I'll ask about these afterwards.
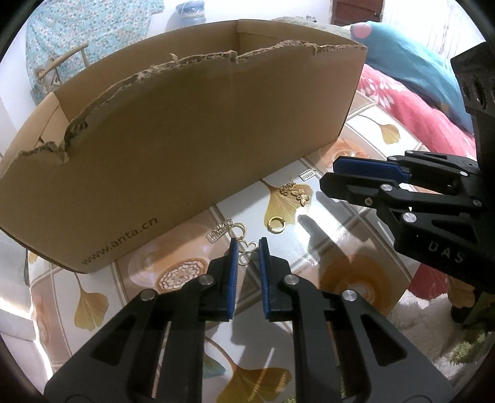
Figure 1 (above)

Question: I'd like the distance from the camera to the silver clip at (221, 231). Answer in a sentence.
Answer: From the lens, the silver clip at (221, 231) is about 137 mm away.

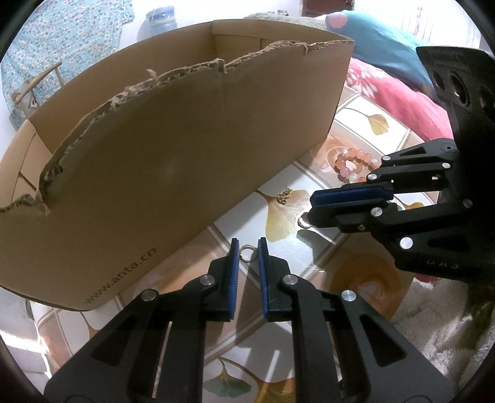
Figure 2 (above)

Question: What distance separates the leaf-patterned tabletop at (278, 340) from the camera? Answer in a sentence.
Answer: From the look of it, the leaf-patterned tabletop at (278, 340) is 94 mm from the camera.

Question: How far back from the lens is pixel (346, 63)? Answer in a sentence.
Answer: Pixel (346, 63) lies at roughly 114 mm from the camera.

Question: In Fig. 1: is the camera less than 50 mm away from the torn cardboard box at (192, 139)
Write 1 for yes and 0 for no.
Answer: 0

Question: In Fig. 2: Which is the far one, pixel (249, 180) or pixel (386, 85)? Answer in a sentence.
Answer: Comparing pixel (249, 180) with pixel (386, 85), the object at greater depth is pixel (386, 85).

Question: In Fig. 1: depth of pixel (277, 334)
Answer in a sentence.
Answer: Pixel (277, 334) is at a depth of 96 mm.

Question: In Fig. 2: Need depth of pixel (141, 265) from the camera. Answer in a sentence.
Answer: Seen from the camera, pixel (141, 265) lies at a depth of 107 mm.

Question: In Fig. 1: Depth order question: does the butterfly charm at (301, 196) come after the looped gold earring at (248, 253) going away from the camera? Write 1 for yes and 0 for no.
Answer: 1

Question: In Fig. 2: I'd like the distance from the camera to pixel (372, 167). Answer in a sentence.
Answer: Pixel (372, 167) lies at roughly 169 mm from the camera.

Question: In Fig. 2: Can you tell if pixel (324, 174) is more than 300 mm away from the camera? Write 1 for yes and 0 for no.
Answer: 0

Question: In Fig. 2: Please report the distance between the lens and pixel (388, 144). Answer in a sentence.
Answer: Pixel (388, 144) appears at a camera distance of 186 mm.

